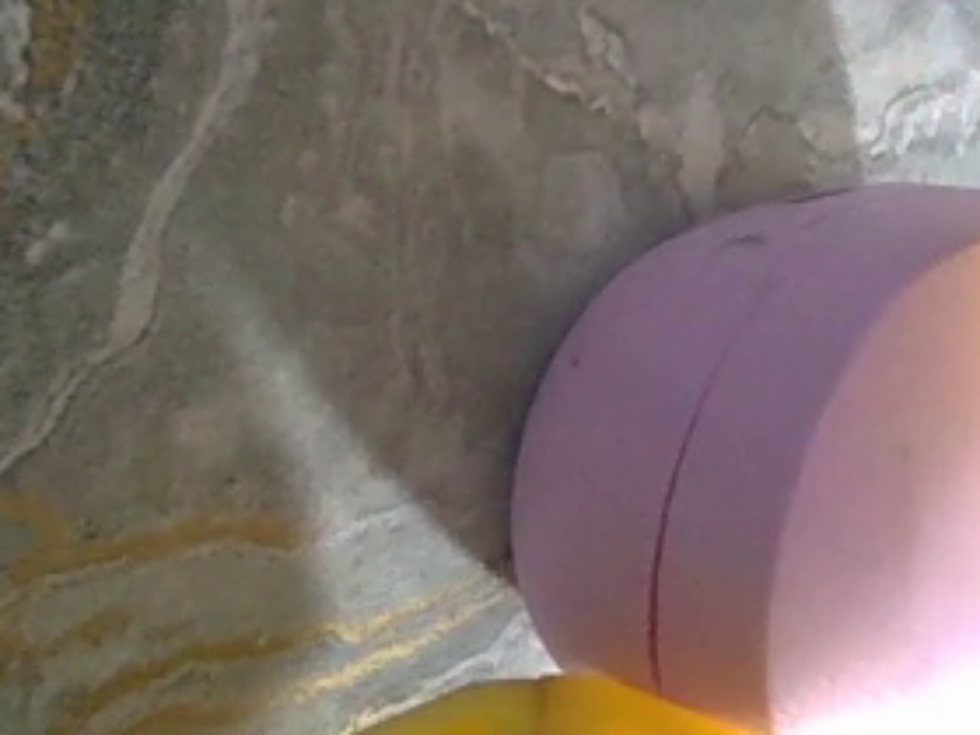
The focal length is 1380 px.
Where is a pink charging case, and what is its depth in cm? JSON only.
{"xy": [838, 432], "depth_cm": 8.2}
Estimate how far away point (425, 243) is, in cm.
8.7
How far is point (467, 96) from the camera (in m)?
0.09
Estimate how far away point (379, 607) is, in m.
0.09
